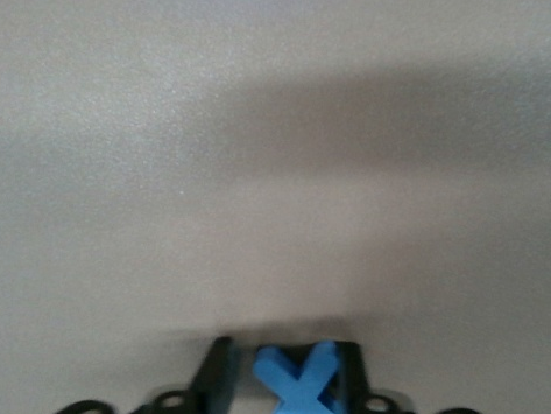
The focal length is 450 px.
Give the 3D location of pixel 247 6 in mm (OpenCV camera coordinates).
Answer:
(-8, -59, 135)

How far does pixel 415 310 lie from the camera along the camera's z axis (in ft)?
0.487

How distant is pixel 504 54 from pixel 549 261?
0.068 m

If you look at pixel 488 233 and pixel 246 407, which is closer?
pixel 488 233

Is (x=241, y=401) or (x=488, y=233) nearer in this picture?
(x=488, y=233)

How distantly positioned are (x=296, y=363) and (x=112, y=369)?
66mm

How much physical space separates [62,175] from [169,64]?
0.166 ft

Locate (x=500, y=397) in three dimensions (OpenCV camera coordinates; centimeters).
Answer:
(7.9, 6.7, 15.1)

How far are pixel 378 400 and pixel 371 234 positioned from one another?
51mm

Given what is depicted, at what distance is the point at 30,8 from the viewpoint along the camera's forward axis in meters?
0.142

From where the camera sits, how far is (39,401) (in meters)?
0.171

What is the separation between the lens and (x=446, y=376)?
15.2 cm

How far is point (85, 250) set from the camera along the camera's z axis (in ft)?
0.513

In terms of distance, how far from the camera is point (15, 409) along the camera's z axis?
172 mm

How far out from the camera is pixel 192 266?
153mm

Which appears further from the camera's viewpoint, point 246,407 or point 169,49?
point 246,407

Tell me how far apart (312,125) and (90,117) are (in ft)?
0.230

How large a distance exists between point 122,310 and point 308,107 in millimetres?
93

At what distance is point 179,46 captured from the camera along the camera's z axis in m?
0.139

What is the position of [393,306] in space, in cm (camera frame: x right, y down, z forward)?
(4.0, 3.3, 14.9)

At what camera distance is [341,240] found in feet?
0.480
